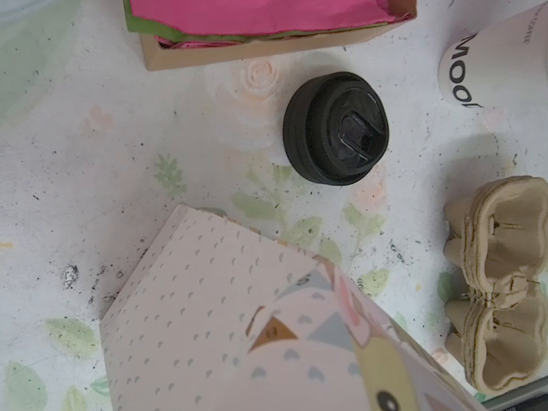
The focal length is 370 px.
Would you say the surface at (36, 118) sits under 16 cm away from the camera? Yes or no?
No
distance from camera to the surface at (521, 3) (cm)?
That's 45.4 cm.
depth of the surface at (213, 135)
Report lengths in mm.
About 306 mm from the camera.
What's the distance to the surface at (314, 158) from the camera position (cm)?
32.1 cm, roughly.
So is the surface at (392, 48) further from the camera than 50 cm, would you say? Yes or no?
No
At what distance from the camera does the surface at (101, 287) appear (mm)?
It's roughly 275 mm from the lens.
